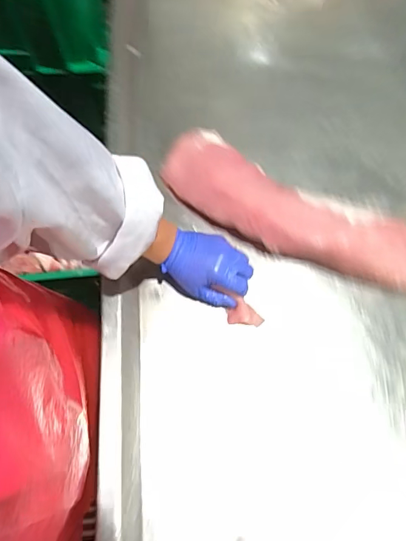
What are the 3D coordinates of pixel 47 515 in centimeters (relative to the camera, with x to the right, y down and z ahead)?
(-12.9, 20.4, 33.4)

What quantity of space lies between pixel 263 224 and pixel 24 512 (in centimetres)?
44.5

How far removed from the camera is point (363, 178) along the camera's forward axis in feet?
2.282

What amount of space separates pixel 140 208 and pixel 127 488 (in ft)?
1.105

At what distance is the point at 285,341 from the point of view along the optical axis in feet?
1.868

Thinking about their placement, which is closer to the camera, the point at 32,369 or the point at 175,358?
the point at 32,369

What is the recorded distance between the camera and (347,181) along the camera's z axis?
69.4 cm

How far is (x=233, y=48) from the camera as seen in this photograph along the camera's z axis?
0.816m

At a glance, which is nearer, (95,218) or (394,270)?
(95,218)

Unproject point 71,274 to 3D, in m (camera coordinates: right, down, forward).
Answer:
(-0.305, 0.010, 0.949)

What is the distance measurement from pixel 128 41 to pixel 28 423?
0.765 meters

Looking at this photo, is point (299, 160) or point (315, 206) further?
point (299, 160)

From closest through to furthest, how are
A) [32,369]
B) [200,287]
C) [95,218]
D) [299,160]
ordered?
[32,369] < [95,218] < [200,287] < [299,160]

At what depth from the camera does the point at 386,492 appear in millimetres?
481

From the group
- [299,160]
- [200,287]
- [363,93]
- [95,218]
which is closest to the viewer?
[95,218]

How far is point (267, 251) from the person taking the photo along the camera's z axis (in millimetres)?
614

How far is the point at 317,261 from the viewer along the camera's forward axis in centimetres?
60.4

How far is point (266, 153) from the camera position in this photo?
707 mm

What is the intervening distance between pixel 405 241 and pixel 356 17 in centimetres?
56.9

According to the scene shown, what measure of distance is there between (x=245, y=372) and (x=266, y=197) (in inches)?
10.20

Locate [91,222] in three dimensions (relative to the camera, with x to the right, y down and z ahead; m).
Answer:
(-0.121, -0.051, 0.441)

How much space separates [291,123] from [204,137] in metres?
0.179

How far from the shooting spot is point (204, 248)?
0.544 m
